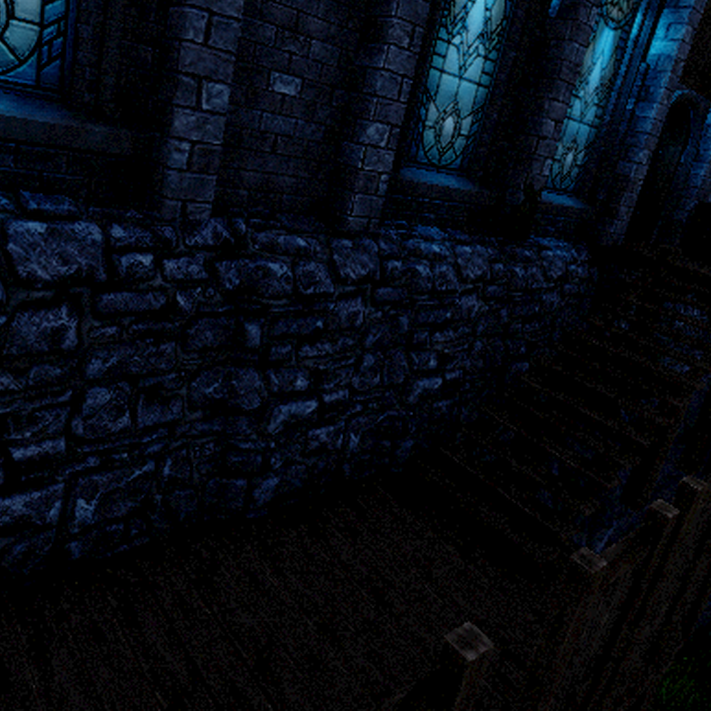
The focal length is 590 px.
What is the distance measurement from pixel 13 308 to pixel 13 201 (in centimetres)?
84

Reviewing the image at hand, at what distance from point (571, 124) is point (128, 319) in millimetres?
7267

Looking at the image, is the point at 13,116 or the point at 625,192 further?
the point at 625,192

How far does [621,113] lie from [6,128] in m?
8.81

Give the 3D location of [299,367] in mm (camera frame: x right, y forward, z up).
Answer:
(-577, 6058, -91)

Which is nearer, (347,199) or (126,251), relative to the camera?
(126,251)

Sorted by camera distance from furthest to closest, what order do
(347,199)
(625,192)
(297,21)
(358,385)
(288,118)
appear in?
(625,192), (358,385), (347,199), (288,118), (297,21)

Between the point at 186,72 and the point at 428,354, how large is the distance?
4312 millimetres

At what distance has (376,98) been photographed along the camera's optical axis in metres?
5.57

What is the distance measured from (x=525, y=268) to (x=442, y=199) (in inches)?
76.6

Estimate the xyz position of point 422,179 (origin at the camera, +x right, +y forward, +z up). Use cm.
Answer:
(80, 683, 212)

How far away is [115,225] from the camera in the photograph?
4.59 metres

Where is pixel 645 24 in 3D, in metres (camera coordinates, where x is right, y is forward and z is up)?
(4.52, 8.68, 5.18)

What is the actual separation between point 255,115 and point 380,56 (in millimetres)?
1367

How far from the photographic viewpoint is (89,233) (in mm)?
4359

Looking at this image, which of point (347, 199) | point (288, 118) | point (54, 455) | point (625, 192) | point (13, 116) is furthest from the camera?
point (625, 192)

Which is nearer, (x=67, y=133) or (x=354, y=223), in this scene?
(x=67, y=133)

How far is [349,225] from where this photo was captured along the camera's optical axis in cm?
604

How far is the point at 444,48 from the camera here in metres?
6.47

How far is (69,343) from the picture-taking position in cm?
444

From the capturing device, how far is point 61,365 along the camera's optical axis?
176 inches

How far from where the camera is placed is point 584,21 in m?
7.08

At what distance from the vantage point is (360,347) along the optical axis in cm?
658
